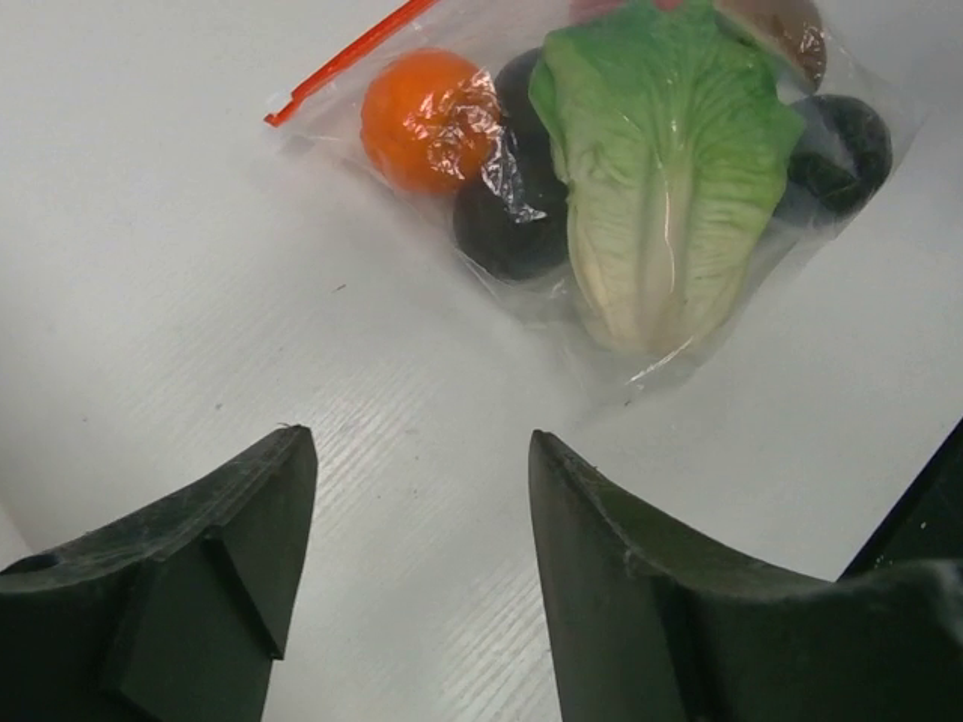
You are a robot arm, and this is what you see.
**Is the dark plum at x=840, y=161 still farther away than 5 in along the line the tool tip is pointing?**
yes

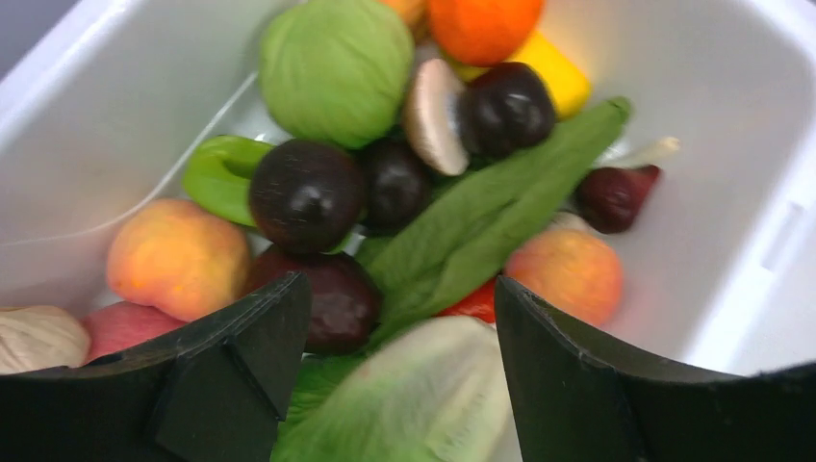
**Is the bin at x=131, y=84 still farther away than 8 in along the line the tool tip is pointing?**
no

